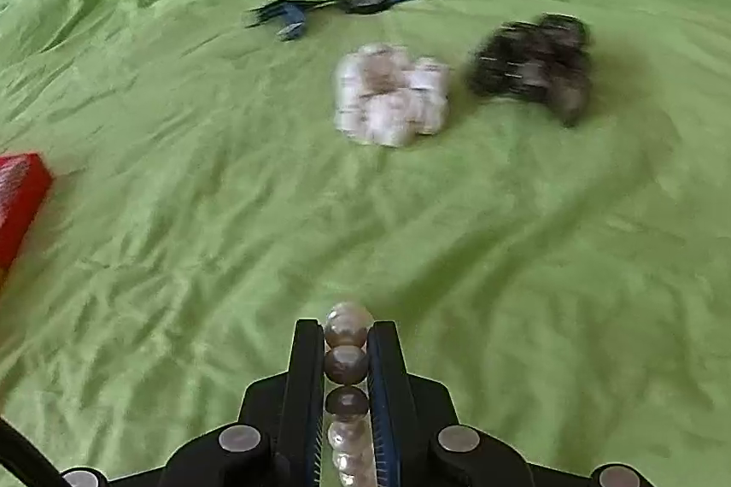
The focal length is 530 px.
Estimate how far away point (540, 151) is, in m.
0.327
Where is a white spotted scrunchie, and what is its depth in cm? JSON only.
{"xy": [391, 97], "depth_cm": 36.6}
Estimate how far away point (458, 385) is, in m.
0.236
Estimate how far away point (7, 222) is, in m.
0.356
